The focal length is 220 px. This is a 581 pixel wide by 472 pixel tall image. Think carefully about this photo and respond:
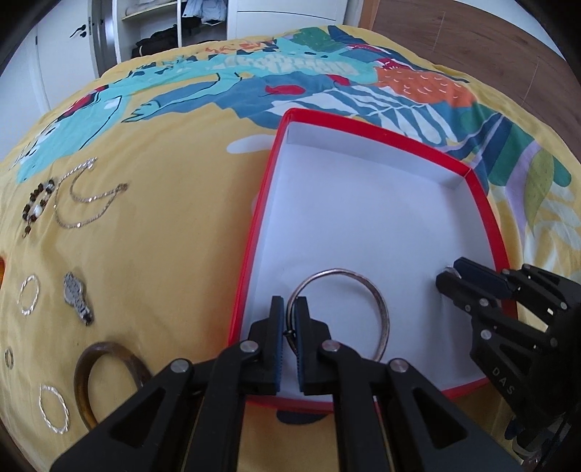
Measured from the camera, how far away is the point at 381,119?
9.94 inches

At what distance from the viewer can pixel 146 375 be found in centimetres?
8.8

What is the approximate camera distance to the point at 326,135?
17.7 centimetres

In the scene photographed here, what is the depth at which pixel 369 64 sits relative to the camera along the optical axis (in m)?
0.418

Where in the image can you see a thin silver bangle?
[378, 301]

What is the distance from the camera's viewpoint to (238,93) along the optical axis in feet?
0.854

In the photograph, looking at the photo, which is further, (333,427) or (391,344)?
(391,344)

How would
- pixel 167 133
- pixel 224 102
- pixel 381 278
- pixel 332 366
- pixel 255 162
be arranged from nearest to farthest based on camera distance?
pixel 332 366, pixel 381 278, pixel 255 162, pixel 167 133, pixel 224 102

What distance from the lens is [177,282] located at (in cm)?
12.0

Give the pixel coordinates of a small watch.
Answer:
(74, 296)

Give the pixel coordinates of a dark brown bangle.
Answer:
[85, 367]

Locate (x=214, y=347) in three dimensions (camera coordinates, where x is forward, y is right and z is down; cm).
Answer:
(10.4, -3.8, 5.4)

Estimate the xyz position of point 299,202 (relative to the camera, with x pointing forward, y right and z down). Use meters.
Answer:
(0.162, 0.009, -0.031)

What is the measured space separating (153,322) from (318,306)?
0.320 feet

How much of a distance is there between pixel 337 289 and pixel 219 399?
0.316 ft

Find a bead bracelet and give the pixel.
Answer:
[35, 207]

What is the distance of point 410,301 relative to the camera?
0.130 meters

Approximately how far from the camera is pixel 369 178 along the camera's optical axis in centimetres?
18.2

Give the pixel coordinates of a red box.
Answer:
(487, 214)

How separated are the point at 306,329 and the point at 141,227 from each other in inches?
5.25

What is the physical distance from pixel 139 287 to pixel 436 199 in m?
0.257

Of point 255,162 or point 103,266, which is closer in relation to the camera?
point 103,266

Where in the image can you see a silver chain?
[89,200]
